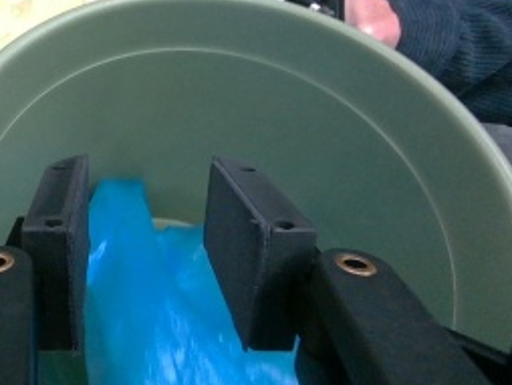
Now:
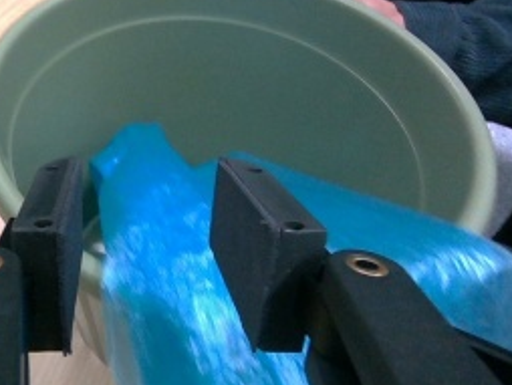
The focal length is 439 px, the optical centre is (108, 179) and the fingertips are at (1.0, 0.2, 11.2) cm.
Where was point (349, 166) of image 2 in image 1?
[355, 212]
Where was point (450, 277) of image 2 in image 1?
out of view
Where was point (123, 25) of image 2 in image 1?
[108, 59]
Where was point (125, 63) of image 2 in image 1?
[102, 101]
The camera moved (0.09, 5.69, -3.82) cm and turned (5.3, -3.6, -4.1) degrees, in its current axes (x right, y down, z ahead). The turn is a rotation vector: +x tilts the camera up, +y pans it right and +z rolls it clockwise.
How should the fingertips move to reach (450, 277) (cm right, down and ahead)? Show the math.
Match in image 1: out of view, so can't triangulate
Depth by eye ≈ 11.8 cm
Right of the camera = (x - centre x) * depth / focal length = (450 - 108) * 11.8 / 439 = 9.2 cm
Down from the camera = (y - centre y) * depth / focal length = (277 - 179) * 11.8 / 439 = 2.6 cm
Offset = (right, down, depth) - fingertips = (9.2, 2.6, 11.8) - (1.0, 0.2, 11.2) = (8.2, 2.4, 0.6) cm
Between the fingers? no
